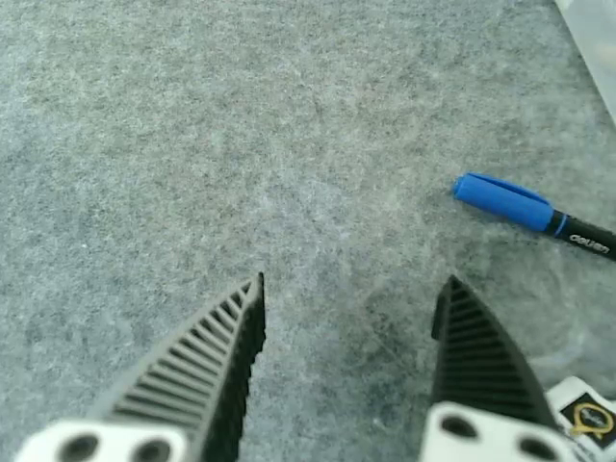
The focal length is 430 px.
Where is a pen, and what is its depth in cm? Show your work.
Position in the image: (497, 196)
Edges: (532, 229), (544, 198)
Apparent size = sqrt((544 - 532)**2 + (229 - 198)**2) = 33 px
Physical size ~ 1.4 cm
Depth = focal length * physical size / apparent size = 430 * 1.4 / 33 = 18.2 cm
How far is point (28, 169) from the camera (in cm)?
20.9
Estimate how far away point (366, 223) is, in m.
0.184
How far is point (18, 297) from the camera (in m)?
0.185
